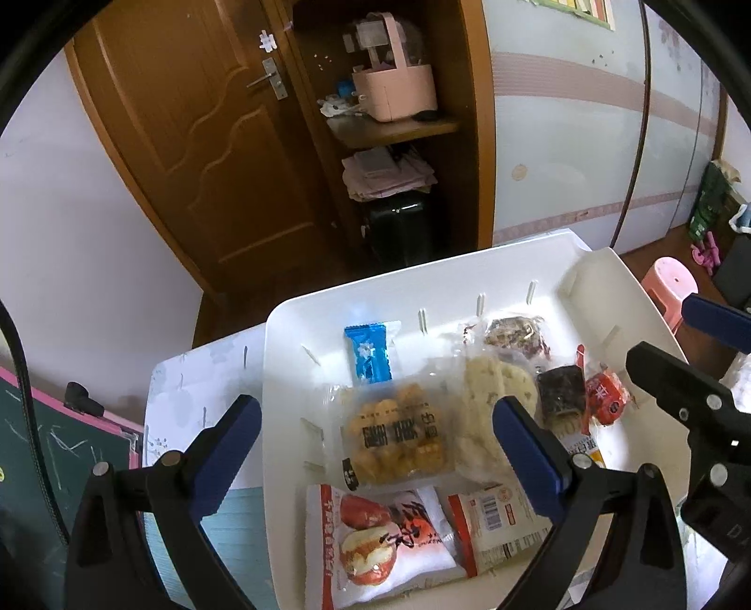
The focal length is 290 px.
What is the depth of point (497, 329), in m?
0.245
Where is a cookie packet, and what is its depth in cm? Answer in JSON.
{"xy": [399, 437], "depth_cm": 19.2}
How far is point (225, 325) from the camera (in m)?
1.298
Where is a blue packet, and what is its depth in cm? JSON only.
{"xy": [371, 357], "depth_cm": 24.9}
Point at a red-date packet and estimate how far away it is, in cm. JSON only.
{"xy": [376, 540], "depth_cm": 13.6}
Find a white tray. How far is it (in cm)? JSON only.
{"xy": [301, 329], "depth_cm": 25.1}
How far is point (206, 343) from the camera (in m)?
1.250
